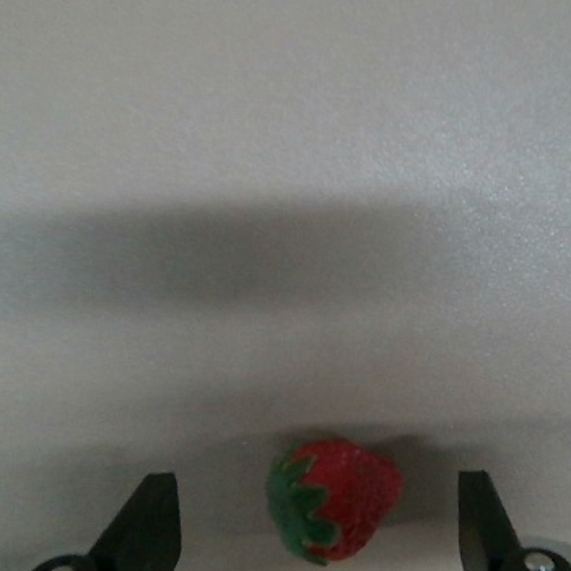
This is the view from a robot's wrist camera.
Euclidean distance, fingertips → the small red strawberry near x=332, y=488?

0.9 centimeters.

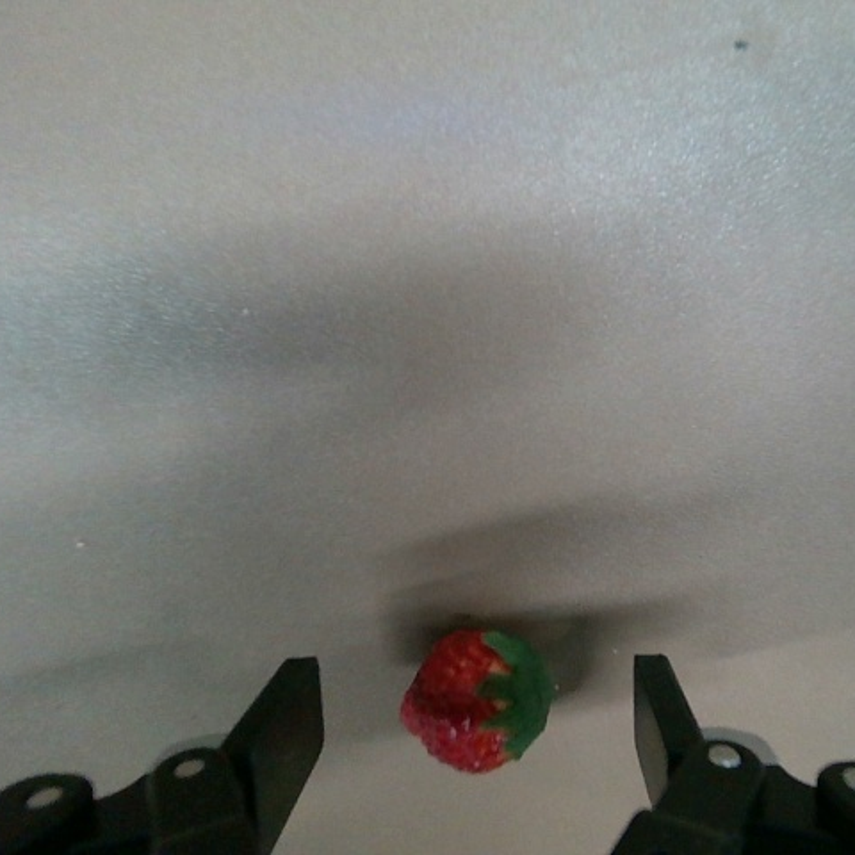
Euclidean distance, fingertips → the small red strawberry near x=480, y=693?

0.9 centimeters.

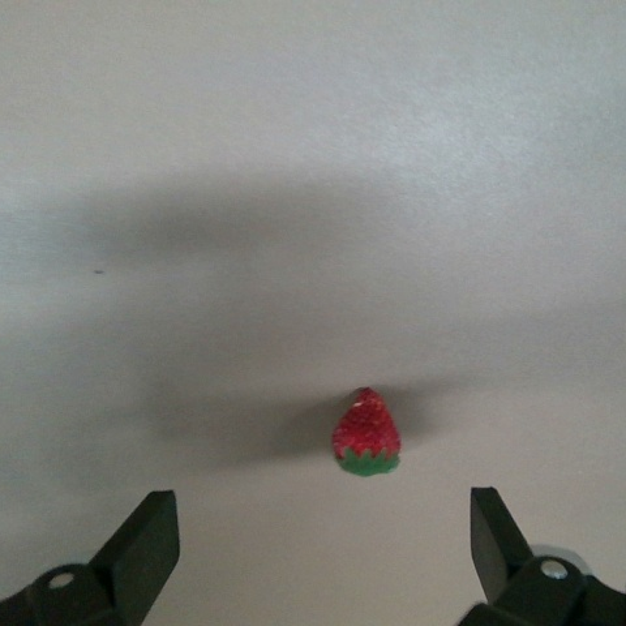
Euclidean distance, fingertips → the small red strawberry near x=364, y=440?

6.1 centimeters.

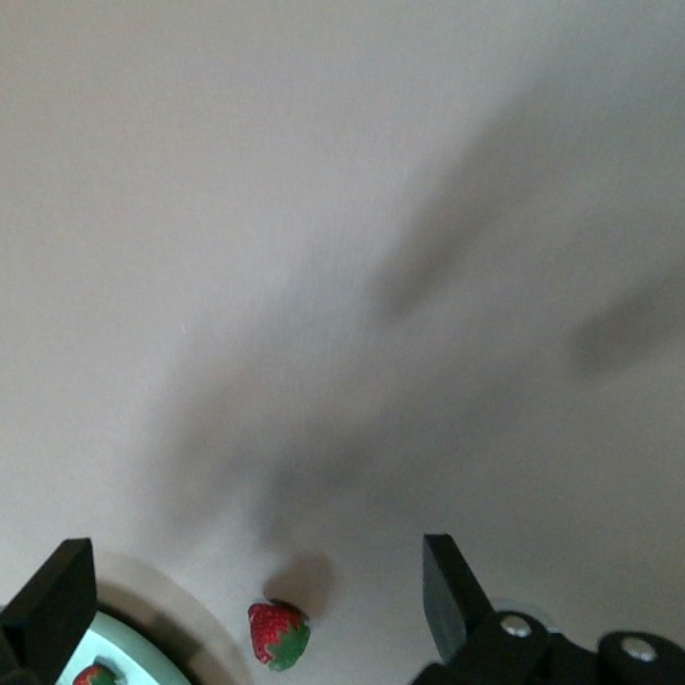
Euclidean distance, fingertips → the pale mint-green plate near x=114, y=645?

25.5 centimeters.

